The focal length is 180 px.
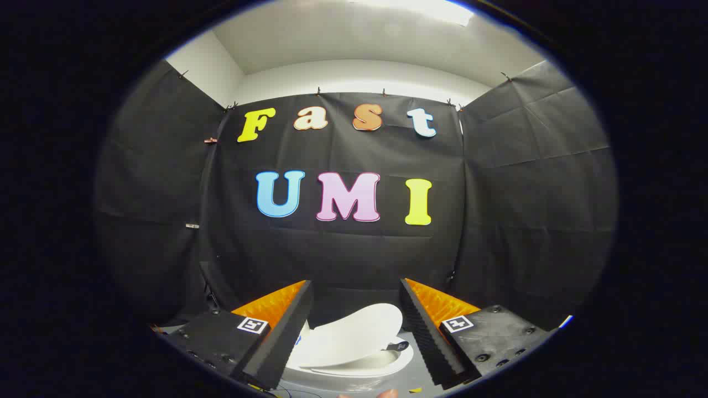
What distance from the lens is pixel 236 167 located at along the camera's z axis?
98.7cm

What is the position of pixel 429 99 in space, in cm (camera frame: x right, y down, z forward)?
(58.2, -97.3, 114.9)

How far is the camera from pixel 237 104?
1052 millimetres

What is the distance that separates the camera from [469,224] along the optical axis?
3.268 ft

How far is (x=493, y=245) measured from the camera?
81.2cm

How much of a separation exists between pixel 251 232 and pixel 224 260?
38.7 centimetres

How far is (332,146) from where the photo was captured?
104.0 centimetres

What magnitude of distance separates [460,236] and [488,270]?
34.1 cm

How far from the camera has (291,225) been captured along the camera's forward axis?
0.98m

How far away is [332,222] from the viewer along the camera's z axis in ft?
3.25

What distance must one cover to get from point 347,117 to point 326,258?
1037 mm

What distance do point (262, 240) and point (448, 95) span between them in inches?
78.17

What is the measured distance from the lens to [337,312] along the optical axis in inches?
37.38

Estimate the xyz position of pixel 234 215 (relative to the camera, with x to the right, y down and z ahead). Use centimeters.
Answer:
(-82.2, 10.3, 95.8)

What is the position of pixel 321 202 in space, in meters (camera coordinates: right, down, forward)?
(-0.213, 0.006, 0.999)

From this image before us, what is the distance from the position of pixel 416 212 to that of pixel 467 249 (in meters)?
0.48

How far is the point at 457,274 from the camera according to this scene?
1006mm

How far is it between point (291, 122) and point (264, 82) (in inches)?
31.63
